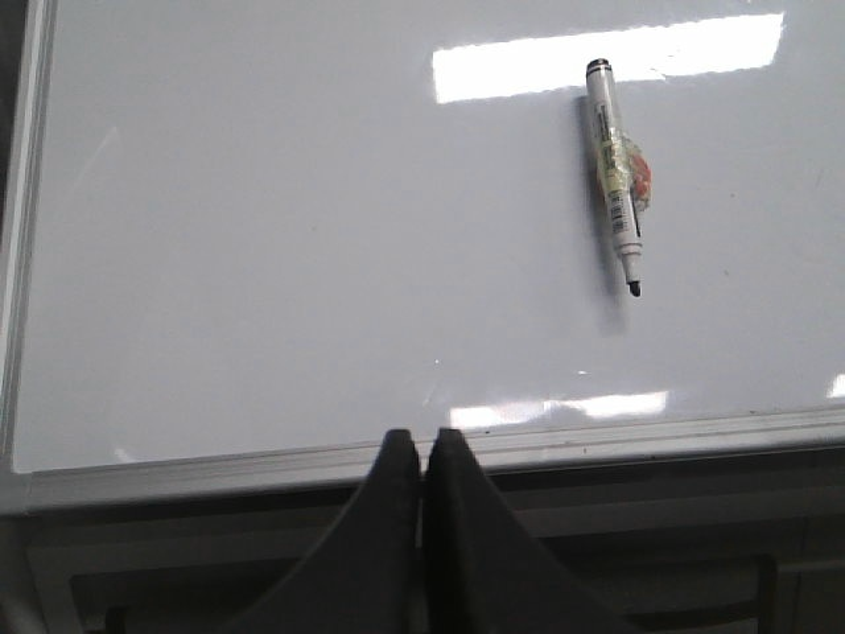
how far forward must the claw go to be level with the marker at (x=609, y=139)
258 mm more.
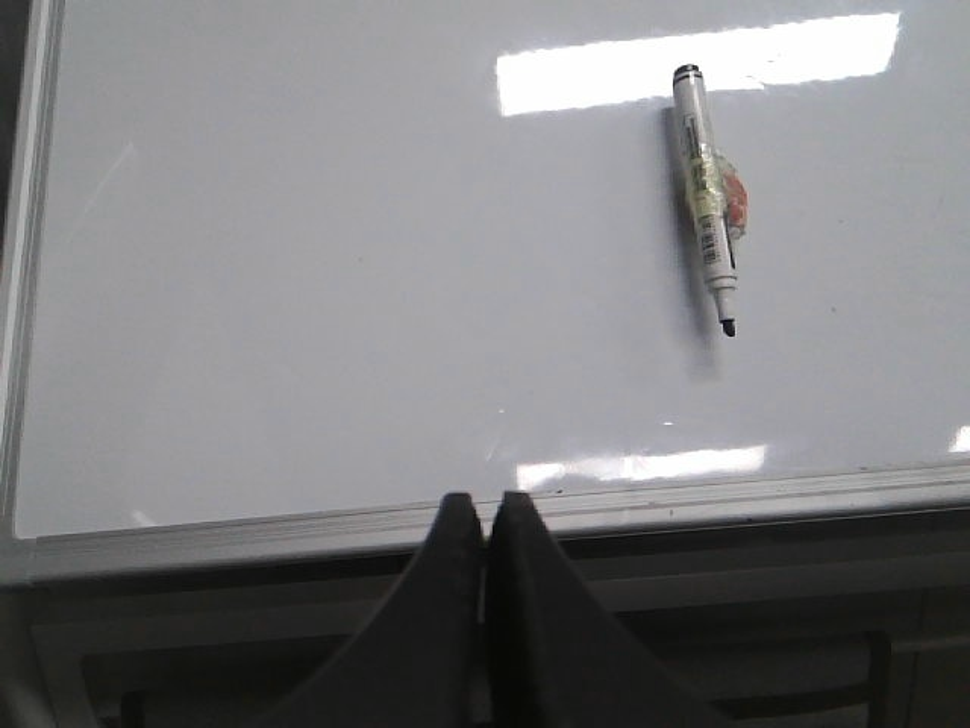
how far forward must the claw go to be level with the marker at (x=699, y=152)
260 mm more.
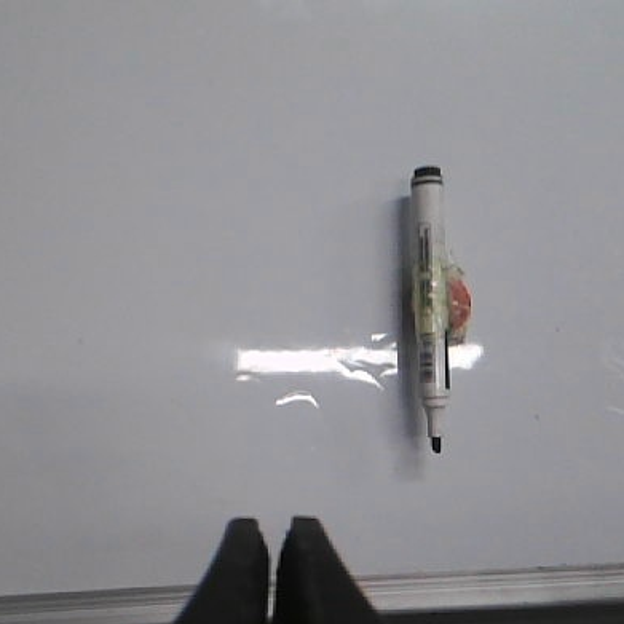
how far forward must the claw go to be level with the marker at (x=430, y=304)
252 mm more.
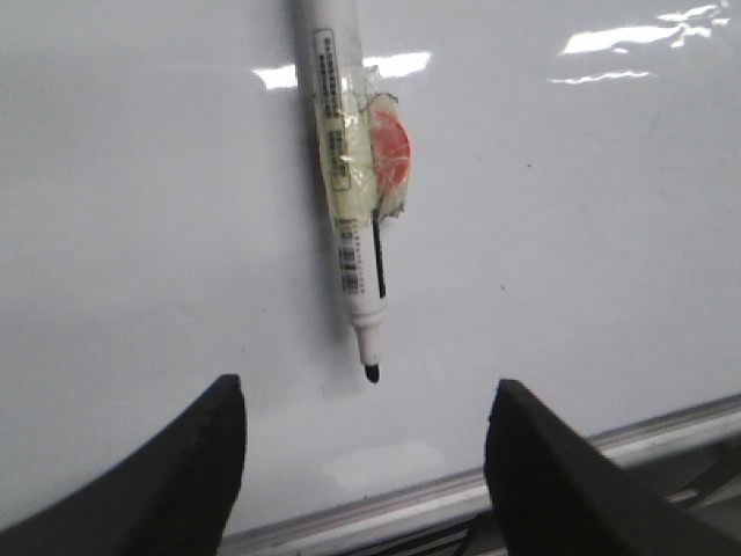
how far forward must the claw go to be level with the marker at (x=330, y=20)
72 mm more.
